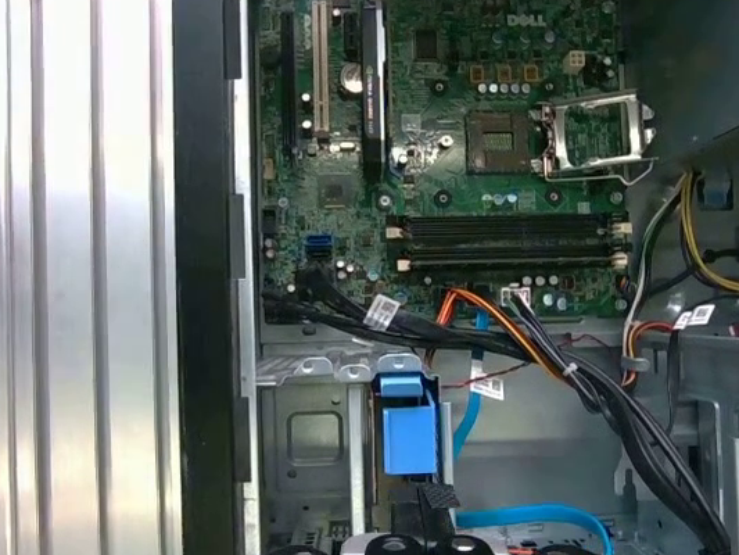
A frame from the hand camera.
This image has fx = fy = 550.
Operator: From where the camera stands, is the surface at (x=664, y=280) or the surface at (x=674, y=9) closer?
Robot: The surface at (x=674, y=9).
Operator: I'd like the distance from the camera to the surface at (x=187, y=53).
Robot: 0.206 m.
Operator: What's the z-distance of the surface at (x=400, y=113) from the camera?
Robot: 0.370 m.
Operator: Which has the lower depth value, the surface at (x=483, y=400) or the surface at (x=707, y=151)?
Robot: The surface at (x=707, y=151).
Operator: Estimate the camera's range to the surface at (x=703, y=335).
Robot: 0.281 m.
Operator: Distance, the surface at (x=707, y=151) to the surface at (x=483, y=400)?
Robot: 0.206 m.
